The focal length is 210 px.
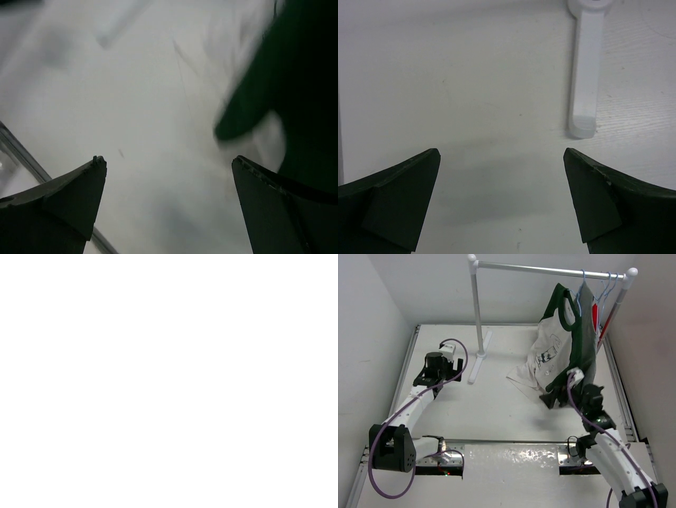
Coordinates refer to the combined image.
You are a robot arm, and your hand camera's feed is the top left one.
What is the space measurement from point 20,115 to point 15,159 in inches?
4.68

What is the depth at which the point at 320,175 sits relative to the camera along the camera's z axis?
0.761 feet

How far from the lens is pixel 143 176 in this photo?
1.053ft

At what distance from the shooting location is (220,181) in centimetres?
27.4

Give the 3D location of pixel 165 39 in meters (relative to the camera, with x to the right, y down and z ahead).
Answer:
(-0.012, -0.170, 0.398)

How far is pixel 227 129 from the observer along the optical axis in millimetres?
289

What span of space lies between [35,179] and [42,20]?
497mm

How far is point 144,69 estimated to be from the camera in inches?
15.49

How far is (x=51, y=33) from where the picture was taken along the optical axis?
57.3cm

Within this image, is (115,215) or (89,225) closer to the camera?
(89,225)

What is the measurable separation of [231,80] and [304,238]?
0.899 feet

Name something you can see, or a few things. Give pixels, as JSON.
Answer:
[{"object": "green sleeve", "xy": [295, 68]}]

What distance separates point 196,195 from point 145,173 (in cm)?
8.7

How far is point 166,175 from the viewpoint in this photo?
30.7 centimetres

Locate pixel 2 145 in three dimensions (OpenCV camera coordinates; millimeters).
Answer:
(-389, 40, 473)

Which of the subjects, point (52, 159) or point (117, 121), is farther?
point (52, 159)

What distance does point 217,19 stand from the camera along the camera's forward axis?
0.365 metres

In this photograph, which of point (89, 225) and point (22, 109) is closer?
point (89, 225)
